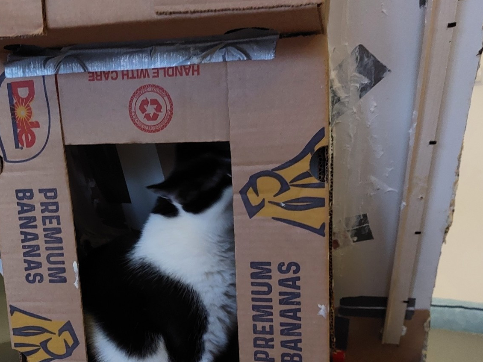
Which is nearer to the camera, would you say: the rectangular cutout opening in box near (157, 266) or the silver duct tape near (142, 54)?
The silver duct tape.
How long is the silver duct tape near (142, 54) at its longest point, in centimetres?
Approximately 27.5 centimetres.
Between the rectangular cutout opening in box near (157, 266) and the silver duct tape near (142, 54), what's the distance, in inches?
Approximately 10.5 inches.
